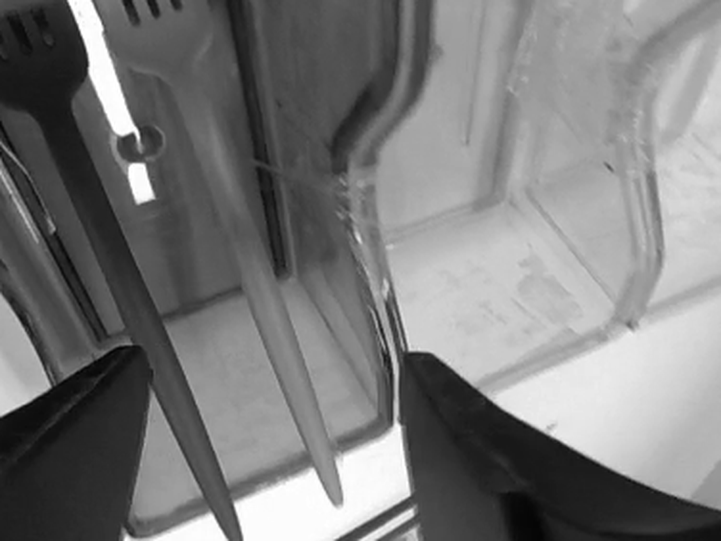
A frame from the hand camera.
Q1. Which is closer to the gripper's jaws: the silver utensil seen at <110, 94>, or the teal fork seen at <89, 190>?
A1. the teal fork

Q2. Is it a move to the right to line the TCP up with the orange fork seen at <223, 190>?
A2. no

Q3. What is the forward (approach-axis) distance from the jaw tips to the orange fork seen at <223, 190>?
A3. 4.0 cm

